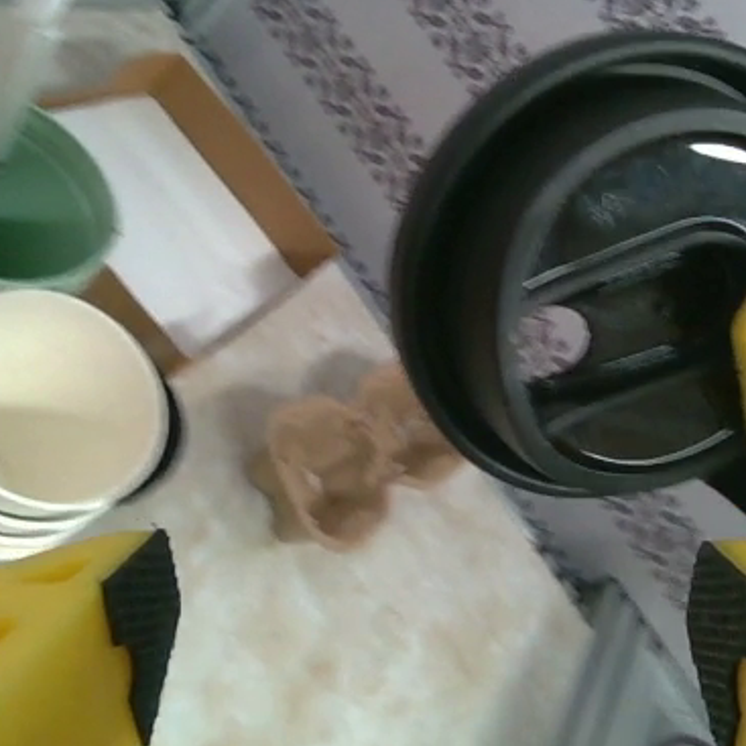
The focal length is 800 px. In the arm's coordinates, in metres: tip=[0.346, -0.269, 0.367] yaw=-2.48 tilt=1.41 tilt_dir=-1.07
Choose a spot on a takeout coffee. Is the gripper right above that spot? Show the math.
Takeout coffee: pixel (608, 281)
Where the gripper would land: left of the image
Error right in the image: about 0.020 m
Error up in the image: about 0.053 m
Image right, in the arm's axes = (cos(yaw), sin(yaw)) = (cos(-2.48), sin(-2.48)) = (-0.789, -0.614)
Image up, in the arm's axes = (-sin(yaw), cos(yaw)) = (0.614, -0.789)
Move = error right * image right + error up * image up = 0.020 * (-0.789, -0.614) + 0.053 * (0.614, -0.789) = (0.017, -0.054) m
Target = tip + move = (0.346, -0.269) + (0.017, -0.054) = (0.363, -0.323) m
Distance to move = sqrt(0.017^2 + (-0.054)^2) = 0.057 m
Lined up (within 0.02 m)? 0.057 >= 0.02, so no
